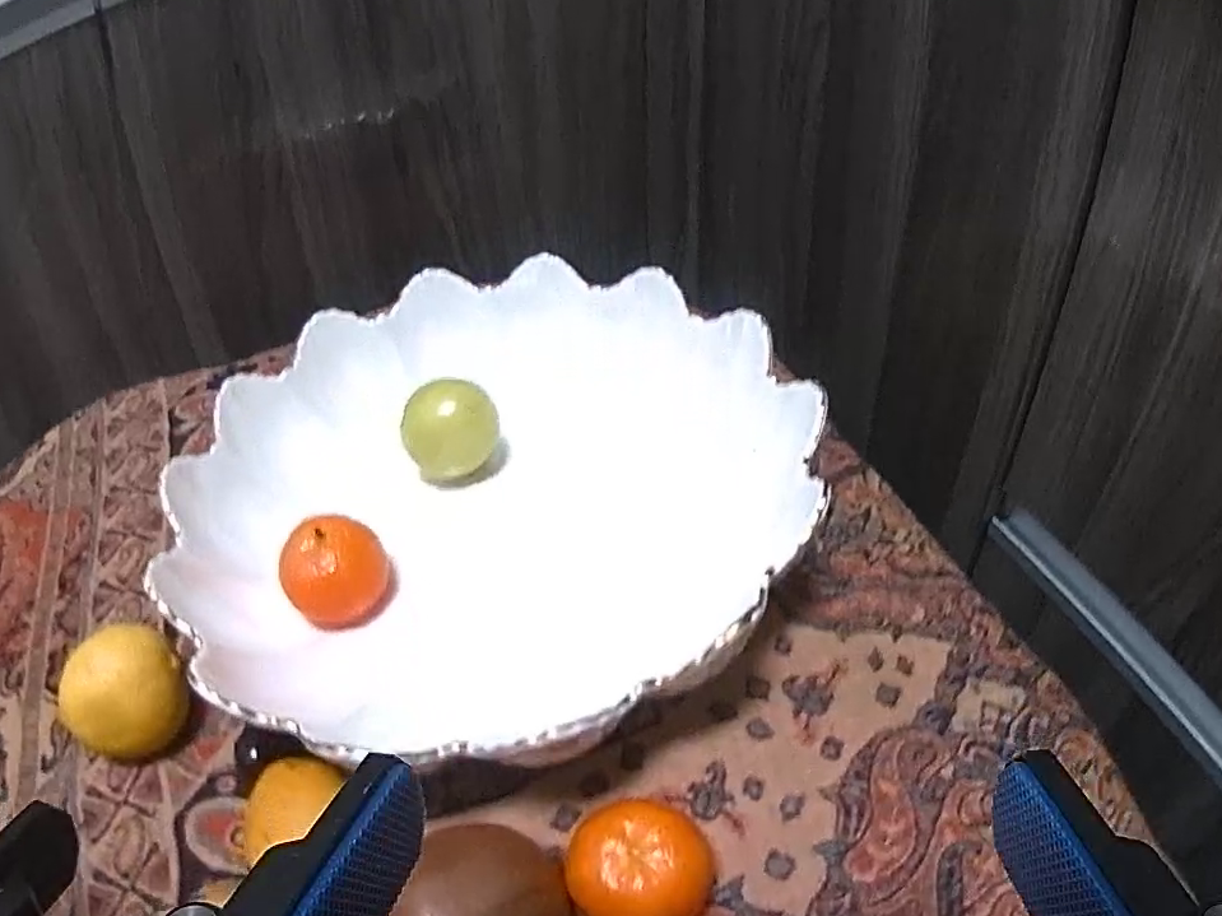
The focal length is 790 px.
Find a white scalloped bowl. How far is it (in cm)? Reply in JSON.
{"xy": [600, 573], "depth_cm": 33.4}
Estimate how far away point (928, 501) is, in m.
0.515
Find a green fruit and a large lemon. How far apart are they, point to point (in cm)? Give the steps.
Green fruit: pixel (451, 418), depth ~ 33.2 cm
Large lemon: pixel (119, 688), depth ~ 23.8 cm
Difference in the image plane ~ 16.0 cm
Depth difference = 33.2 - 23.8 = 9.4 cm
Straight-line distance = sqrt(difference in the image plane**2 + depth difference**2) = sqrt(16.0**2 + 9.4**2) = 18.6 cm
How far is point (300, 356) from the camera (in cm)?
35.8
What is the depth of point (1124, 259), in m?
0.310
